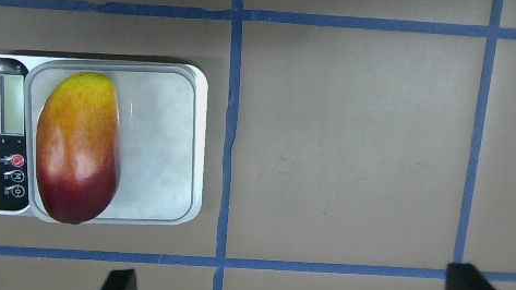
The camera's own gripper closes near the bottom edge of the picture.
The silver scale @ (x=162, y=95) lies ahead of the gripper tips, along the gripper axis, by 0.276 metres.
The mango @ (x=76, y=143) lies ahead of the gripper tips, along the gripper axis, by 0.225 metres.
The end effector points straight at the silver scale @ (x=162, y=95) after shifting 0.088 metres to the left and 0.028 metres up.
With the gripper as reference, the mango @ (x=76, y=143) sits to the left.
